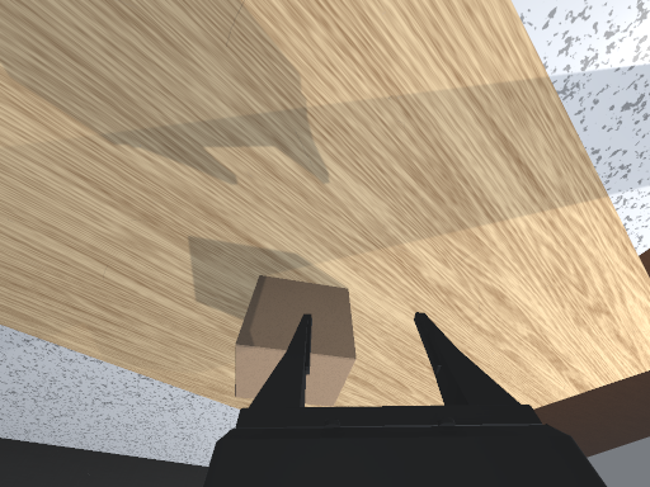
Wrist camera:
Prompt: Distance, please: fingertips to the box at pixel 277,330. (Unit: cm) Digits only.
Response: 6.7

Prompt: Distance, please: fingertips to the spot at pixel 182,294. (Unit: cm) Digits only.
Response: 17.2

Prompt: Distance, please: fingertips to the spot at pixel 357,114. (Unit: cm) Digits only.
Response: 11.0

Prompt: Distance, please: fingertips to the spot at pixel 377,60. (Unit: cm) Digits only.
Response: 12.9

